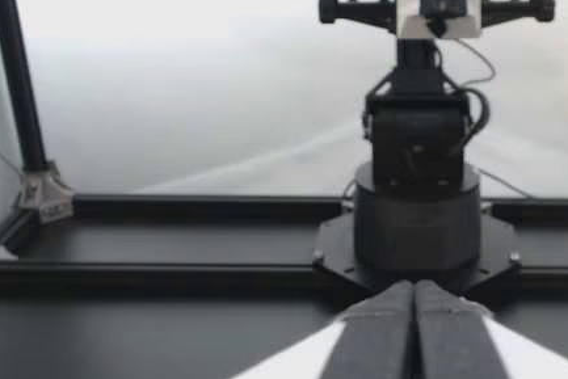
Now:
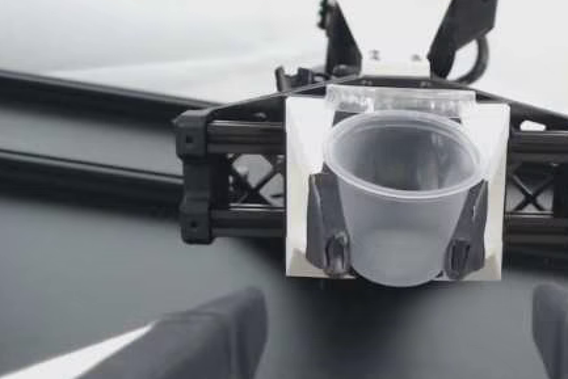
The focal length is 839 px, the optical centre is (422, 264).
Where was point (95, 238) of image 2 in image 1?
[221, 326]
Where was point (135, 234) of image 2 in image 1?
[249, 318]
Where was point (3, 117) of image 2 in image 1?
[125, 237]
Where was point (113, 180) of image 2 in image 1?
[224, 278]
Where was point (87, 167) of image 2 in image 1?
[203, 271]
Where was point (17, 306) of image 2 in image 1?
out of view
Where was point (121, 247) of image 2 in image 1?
[242, 330]
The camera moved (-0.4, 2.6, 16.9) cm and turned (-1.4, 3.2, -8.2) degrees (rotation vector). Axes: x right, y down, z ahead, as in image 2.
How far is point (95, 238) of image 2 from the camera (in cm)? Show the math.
Match in image 1: (221, 326)
Lens distortion: small
Without the rotation = (221, 326) rotated by (1.4, -3.2, 8.2) degrees = (166, 273)
Disparity in x = 166 − 95 = 71 px
Pixels from centre = 166 − 422 = -256 px
Depth = (focal length × move right − pixels from centre × move ahead) / disparity = (839 × (-0.4) − (-256) × 16.9) / 71 = (-335.6 − (-4326.4)) / 71 = 3990.8 / 71 = 56.2 cm
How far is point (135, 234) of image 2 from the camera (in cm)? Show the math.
Match in image 1: (249, 318)
Lens distortion: small
Without the rotation = (249, 318) rotated by (1.4, -3.2, 8.2) degrees = (195, 269)
Disparity in x = 195 − 135 = 60 px
Pixels from centre = 195 − 422 = -227 px
Depth = (focal length × move right − pixels from centre × move ahead) / disparity = (839 × (-0.4) − (-227) × 16.9) / 60 = (-335.6 − (-3836.3)) / 60 = 3500.7 / 60 = 58.3 cm
